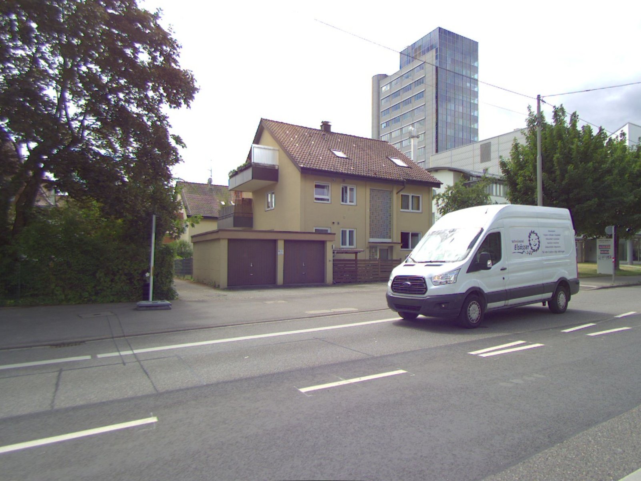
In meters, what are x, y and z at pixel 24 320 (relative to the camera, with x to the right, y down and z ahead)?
(-6.67, 1.72, 8.93)

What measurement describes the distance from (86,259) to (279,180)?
15.6 m

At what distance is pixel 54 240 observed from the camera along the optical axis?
11.3 metres

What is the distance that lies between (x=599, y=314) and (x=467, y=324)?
363 centimetres

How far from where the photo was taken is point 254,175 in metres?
26.1

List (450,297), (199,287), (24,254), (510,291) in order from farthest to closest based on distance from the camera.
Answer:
(199,287), (24,254), (510,291), (450,297)

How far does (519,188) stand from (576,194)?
3.30 metres

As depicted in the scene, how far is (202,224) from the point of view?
154ft

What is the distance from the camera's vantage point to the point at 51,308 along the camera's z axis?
34.0 ft

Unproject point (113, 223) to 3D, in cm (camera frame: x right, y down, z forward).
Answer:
(-743, -60, 1422)

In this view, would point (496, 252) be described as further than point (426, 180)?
No

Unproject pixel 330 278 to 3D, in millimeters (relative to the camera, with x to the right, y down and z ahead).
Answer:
(543, 1930, 20858)

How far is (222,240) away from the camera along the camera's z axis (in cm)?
1803

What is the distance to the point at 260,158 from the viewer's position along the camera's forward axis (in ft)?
86.2

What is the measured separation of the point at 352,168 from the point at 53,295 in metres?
18.1

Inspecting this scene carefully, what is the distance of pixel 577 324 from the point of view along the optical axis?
799cm

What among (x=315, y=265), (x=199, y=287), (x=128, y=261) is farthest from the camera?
(x=315, y=265)

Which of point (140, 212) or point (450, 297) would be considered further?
point (140, 212)

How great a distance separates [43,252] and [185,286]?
7407 mm

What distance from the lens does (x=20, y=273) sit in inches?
433

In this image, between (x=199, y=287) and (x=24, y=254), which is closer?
(x=24, y=254)

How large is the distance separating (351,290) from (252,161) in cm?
1367

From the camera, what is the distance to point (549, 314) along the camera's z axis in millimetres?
9365
